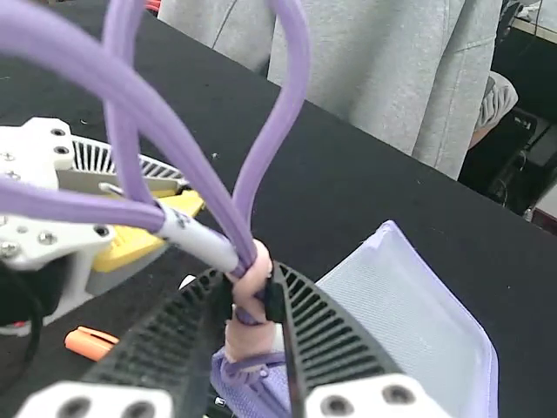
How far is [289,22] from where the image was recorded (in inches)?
3.67

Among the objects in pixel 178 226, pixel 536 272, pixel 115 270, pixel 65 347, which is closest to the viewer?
pixel 178 226

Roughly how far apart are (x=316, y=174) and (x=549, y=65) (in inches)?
47.06

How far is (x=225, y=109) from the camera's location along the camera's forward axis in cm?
45.2

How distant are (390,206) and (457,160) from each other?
42.9cm

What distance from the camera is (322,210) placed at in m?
0.360

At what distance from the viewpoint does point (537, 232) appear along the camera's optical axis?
38.1cm

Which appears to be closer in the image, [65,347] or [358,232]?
[65,347]

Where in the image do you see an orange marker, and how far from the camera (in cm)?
(91, 342), 24.8 cm

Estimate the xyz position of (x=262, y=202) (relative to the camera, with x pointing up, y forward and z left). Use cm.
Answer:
(0.0, 35.8, 1.0)

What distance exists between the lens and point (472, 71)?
2.195ft

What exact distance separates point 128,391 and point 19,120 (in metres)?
0.393

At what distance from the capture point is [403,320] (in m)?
0.298

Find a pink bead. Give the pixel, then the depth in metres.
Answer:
[254,266], 0.117 metres

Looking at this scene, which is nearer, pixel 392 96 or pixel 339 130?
pixel 339 130

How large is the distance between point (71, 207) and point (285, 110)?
57 mm

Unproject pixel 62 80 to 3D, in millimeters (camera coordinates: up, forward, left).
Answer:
(137, 443, 236)

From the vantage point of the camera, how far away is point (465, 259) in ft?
1.131

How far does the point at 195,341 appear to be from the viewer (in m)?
0.092
